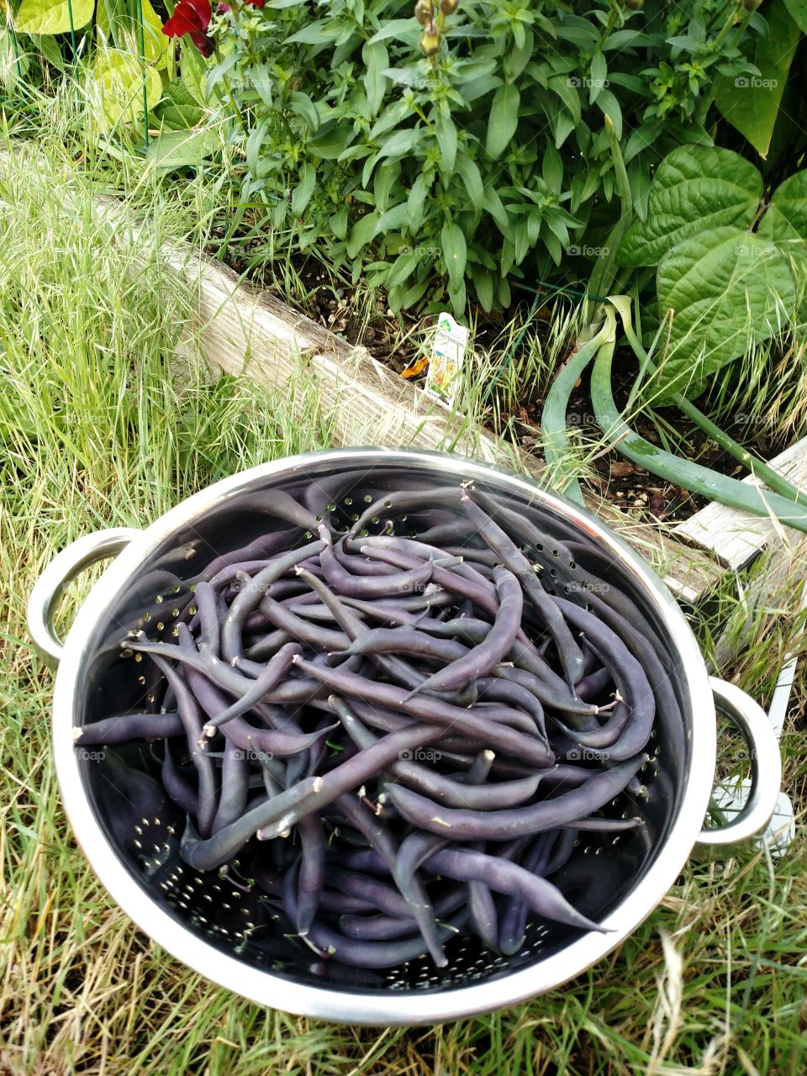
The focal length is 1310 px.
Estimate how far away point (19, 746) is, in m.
0.692
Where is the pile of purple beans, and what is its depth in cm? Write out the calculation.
Pixel: (394, 725)
Edges: (80, 730), (644, 764)
Span in the image = sqrt((644 - 80)**2 + (764 - 730)**2) = 565 px
Physical span ~ 23.9 cm
Distance from the camera = focal length * physical span / span in the image = 1310 * 23.9 / 565 = 55.4 cm
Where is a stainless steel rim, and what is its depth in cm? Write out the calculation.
Pixel: (387, 1002)
Edges: (53, 738), (704, 803)
Span in the image = sqrt((704 - 53)**2 + (803 - 738)**2) = 654 px
Physical span ~ 25.4 cm
Distance from the camera = focal length * physical span / span in the image = 1310 * 25.4 / 654 = 50.9 cm
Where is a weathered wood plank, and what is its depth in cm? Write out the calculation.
Pixel: (382, 399)
Edges: (167, 257), (714, 580)
Span in the image = sqrt((714 - 167)**2 + (580 - 257)**2) = 635 px
Physical span ~ 42.2 cm
Distance from the camera = focal length * physical span / span in the image = 1310 * 42.2 / 635 = 87.1 cm
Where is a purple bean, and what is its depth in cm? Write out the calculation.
Pixel: (518, 815)
Edges: (408, 820), (645, 762)
Span in the image = sqrt((645 - 408)**2 + (820 - 762)**2) = 244 px
Physical span ~ 9.7 cm
Distance from the camera = focal length * physical span / span in the image = 1310 * 9.7 / 244 = 52.1 cm
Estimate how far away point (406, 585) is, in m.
0.585
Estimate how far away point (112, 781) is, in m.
0.550
